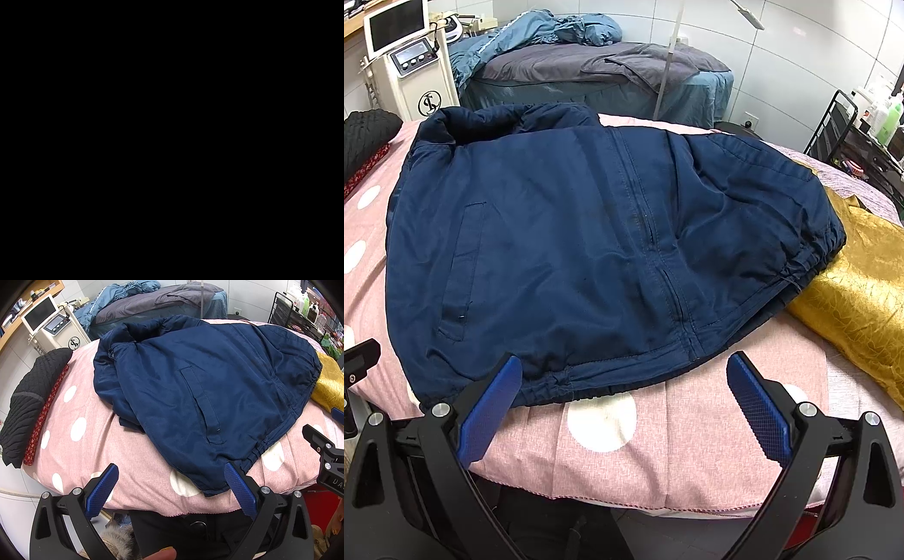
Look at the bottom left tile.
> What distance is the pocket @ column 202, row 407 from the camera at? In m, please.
0.175
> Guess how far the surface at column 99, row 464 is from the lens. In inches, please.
8.5
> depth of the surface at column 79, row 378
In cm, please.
34.2
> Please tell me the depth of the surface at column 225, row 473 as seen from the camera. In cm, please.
10.3
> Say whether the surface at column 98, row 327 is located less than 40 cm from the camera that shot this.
no
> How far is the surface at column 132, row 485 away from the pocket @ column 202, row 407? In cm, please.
16.4
